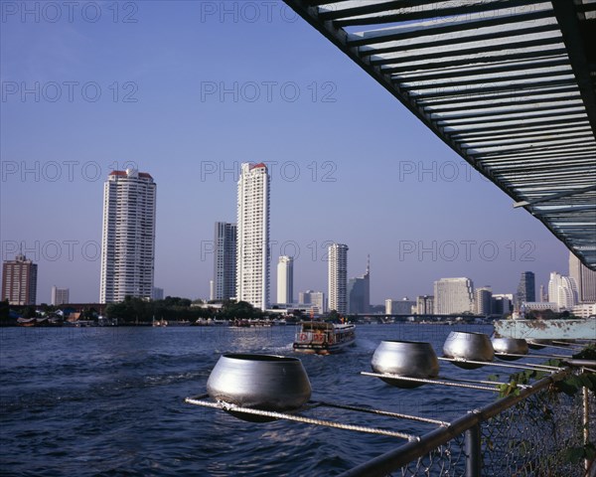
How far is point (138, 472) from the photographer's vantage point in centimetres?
1752

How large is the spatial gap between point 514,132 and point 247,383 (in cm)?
405

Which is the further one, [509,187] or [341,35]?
[509,187]

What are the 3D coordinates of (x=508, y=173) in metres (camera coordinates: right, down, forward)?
(2.53, -0.78, 7.53)

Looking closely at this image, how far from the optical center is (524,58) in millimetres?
4441

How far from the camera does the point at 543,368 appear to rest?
5031 mm

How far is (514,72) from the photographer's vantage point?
4785mm

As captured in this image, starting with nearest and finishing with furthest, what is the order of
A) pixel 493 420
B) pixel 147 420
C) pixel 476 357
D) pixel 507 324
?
pixel 493 420 < pixel 476 357 < pixel 507 324 < pixel 147 420

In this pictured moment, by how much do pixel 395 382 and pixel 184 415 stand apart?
887 inches

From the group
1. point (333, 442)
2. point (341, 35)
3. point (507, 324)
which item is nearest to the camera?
point (341, 35)

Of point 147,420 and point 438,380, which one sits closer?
point 438,380

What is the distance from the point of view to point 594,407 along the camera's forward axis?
6.16 m

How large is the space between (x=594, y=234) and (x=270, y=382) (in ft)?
31.7

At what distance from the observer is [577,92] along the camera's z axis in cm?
501

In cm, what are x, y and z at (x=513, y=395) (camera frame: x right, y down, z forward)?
(118, 86, 344)

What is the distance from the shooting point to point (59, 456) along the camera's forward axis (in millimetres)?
19328

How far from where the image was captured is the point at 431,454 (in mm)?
2547

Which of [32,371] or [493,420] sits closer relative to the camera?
[493,420]

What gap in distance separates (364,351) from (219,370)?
6868 centimetres

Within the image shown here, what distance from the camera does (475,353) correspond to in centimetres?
658

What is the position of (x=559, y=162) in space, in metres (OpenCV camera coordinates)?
(2.95, -0.86, 7.04)

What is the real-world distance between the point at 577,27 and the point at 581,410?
11.8 ft

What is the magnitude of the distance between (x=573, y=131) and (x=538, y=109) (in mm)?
768
